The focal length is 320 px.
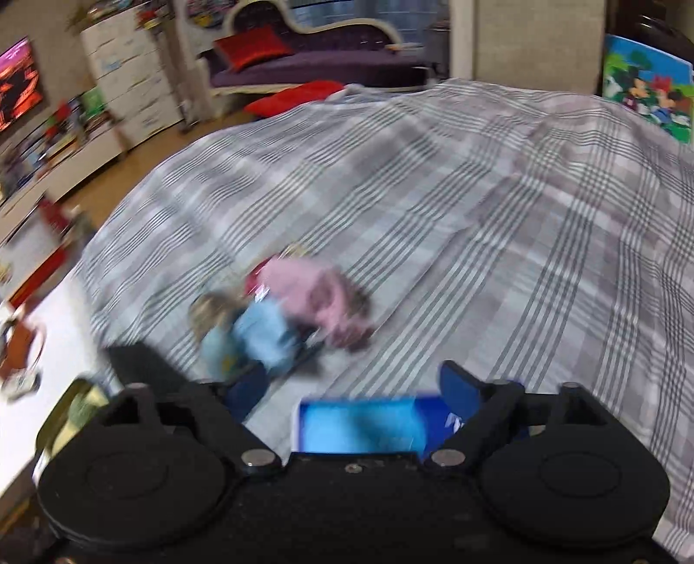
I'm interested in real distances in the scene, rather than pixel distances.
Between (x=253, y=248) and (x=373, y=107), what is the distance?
1.197 feet

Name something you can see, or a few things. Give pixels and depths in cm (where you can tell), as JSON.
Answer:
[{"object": "tissue pack", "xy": [362, 427], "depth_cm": 19.3}, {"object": "TV", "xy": [18, 87]}]

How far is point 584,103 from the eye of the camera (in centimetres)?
45.3

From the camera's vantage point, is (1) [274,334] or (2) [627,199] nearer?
(1) [274,334]

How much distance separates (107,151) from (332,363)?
8.586 ft

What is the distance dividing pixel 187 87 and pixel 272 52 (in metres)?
0.839

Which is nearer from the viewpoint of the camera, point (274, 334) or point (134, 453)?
point (134, 453)

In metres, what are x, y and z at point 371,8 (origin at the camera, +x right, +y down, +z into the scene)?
(0.100, -1.726, 1.465)

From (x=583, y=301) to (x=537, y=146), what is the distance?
29.0 centimetres

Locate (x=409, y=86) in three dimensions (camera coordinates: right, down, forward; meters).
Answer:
(0.221, -0.816, 1.140)

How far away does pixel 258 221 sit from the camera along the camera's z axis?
1.423 feet

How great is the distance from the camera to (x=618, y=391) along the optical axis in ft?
0.732

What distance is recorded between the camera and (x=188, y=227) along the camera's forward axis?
1.497 feet

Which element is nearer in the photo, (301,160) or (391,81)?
(301,160)

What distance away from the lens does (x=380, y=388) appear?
27.0 centimetres

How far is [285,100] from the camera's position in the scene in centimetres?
107.6

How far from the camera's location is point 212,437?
0.062 meters

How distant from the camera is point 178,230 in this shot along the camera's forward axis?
457 mm
